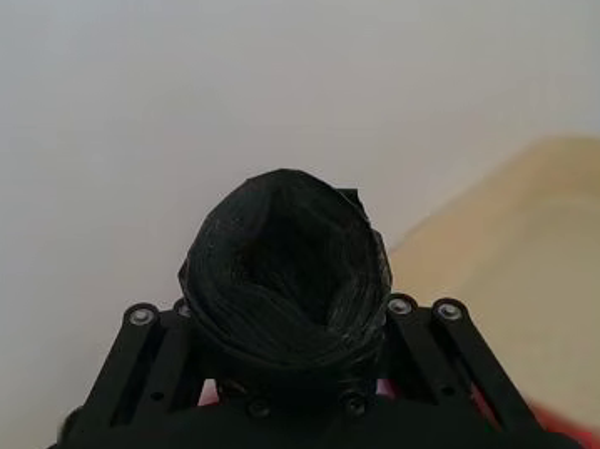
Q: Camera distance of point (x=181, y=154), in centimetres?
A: 41.4 cm
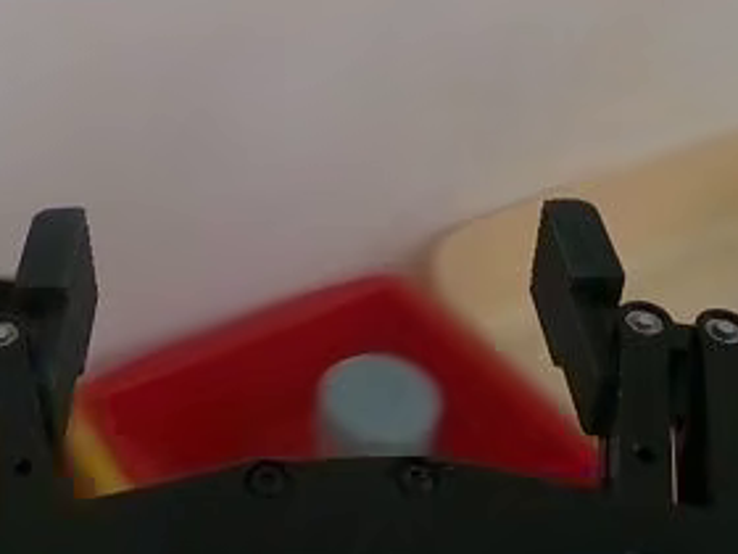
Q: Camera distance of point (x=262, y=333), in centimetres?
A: 50.9 cm
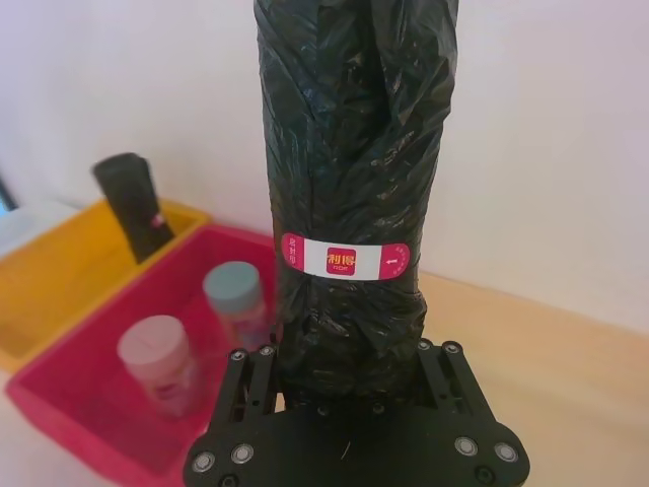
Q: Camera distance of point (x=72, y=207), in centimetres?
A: 64.9 cm
